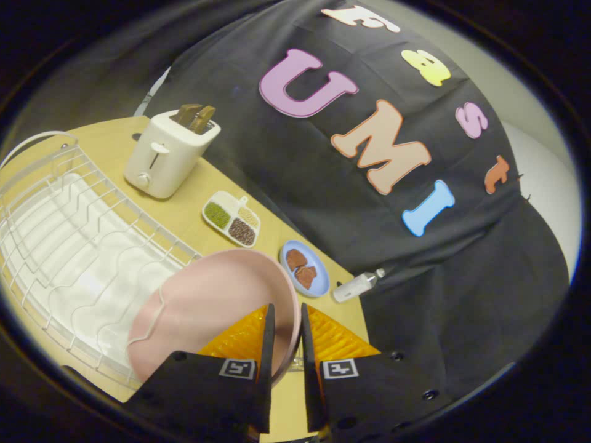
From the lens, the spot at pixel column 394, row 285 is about 1.015 meters away.
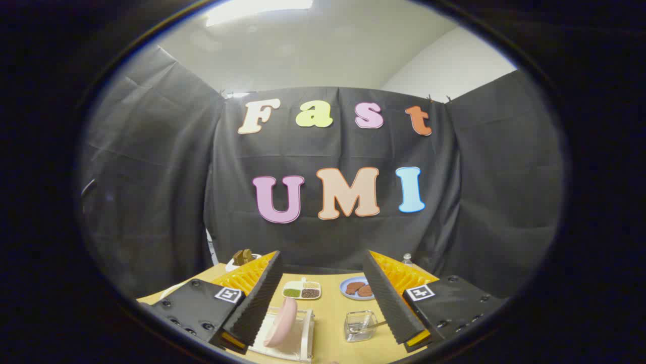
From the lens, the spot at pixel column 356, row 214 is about 0.927 meters away.
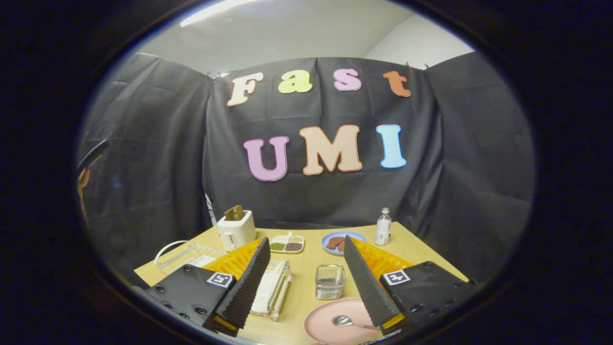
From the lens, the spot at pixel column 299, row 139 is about 0.951 meters away.
